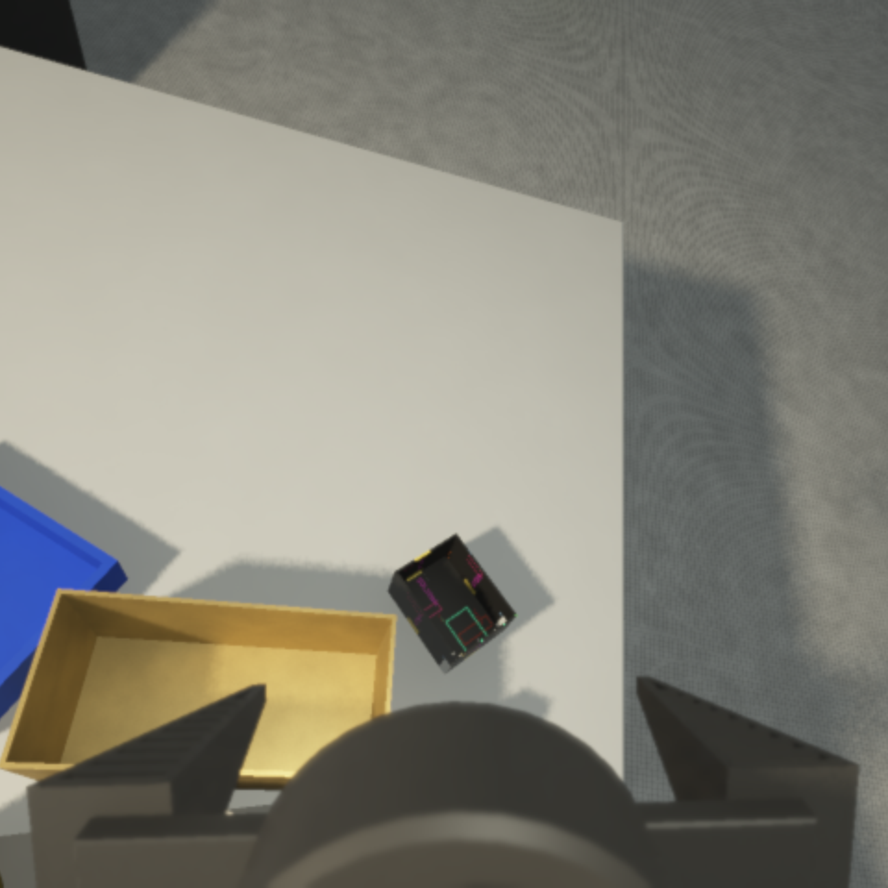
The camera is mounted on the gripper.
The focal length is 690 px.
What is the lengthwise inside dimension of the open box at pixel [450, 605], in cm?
7.1

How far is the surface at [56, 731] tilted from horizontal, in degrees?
90

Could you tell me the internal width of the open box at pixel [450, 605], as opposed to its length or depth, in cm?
5.2

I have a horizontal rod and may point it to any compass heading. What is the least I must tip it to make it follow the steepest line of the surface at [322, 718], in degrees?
0

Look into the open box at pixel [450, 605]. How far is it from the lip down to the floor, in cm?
4.0

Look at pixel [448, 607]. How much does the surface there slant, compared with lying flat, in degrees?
0

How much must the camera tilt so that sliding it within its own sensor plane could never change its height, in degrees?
32

